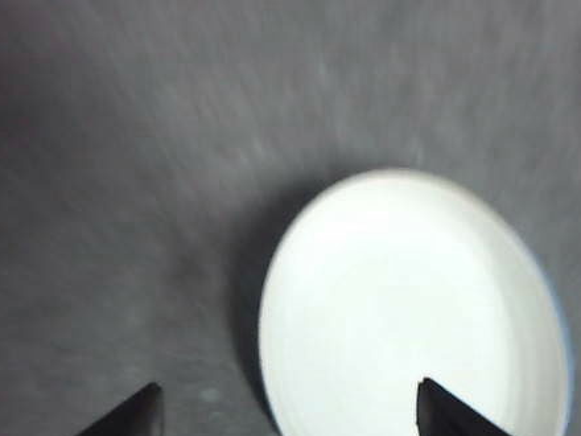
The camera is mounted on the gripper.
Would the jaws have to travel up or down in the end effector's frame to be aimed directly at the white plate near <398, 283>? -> down
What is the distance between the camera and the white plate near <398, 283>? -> 37.4 centimetres
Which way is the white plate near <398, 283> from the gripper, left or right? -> right
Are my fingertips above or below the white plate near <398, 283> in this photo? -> below
